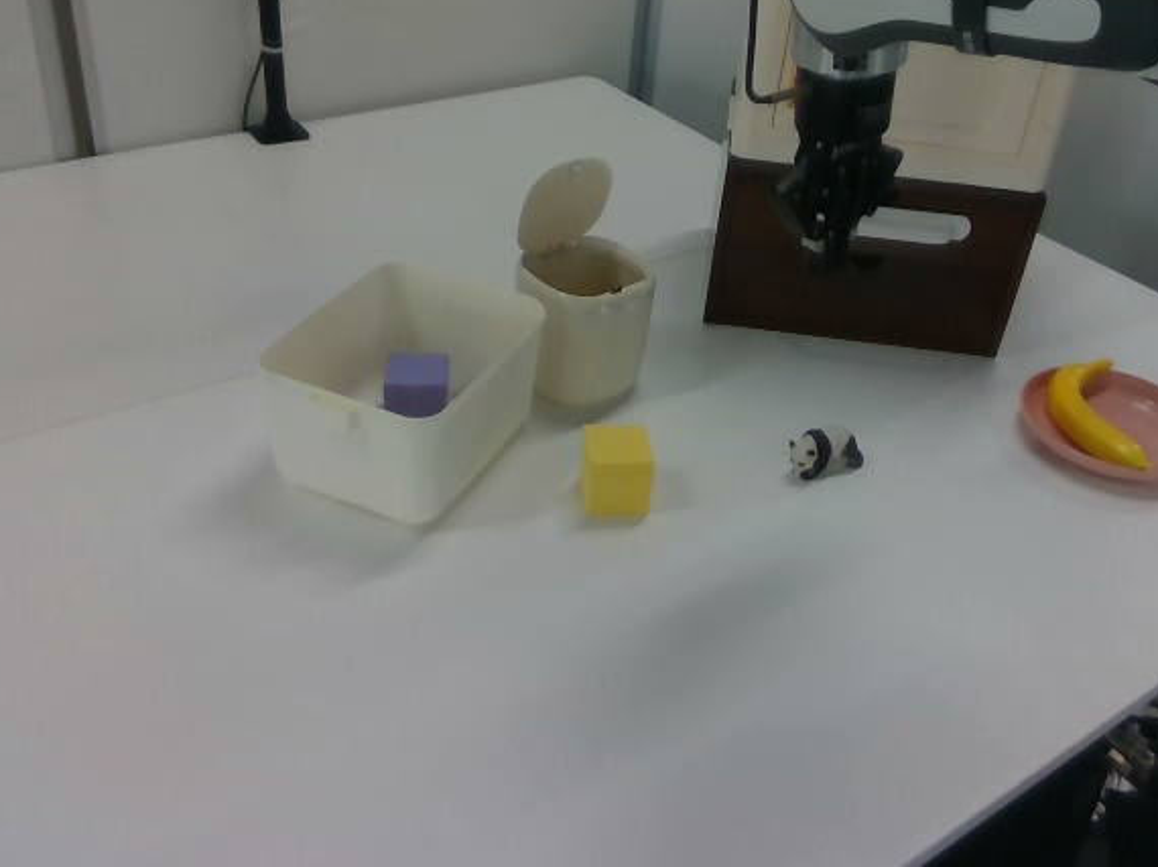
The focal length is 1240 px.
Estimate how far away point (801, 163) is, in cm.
96.6
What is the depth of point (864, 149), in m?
0.984
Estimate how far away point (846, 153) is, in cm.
97.3
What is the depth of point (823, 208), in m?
0.991
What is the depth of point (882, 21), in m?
0.749
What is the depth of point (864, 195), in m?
1.002
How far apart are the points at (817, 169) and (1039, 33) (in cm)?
29.1
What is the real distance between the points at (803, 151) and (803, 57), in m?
0.075
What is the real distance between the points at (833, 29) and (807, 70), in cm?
17.6
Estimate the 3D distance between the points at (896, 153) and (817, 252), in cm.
10.3
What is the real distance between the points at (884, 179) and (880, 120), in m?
0.086
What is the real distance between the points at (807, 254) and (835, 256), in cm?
3.1
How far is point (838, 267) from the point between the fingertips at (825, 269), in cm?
1.0
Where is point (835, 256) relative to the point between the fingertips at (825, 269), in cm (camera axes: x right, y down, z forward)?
0.8, -1.0, -0.2
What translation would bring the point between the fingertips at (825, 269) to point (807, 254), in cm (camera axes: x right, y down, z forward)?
-1.8, -1.0, -1.8
